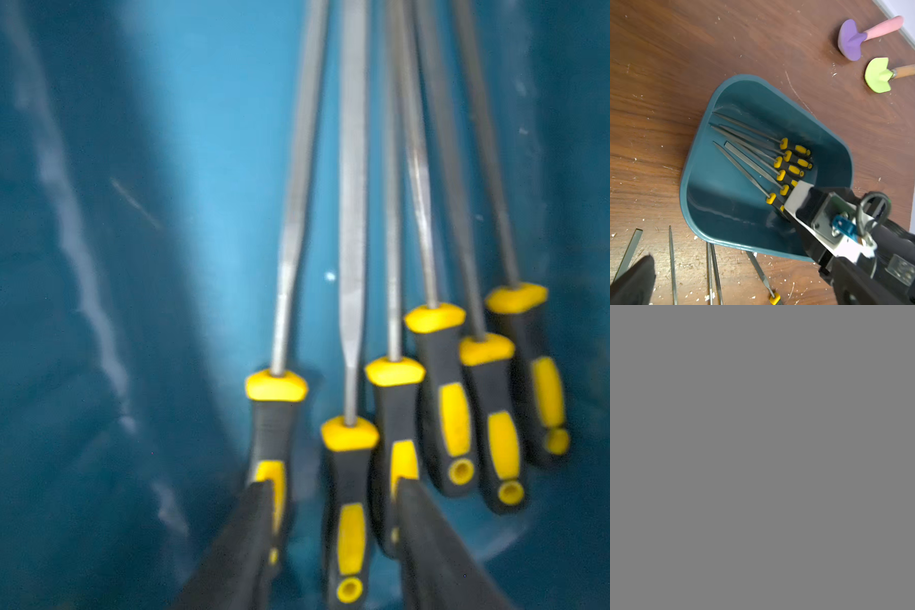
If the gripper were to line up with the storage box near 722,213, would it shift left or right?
left
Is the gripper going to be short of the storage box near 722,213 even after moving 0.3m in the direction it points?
no
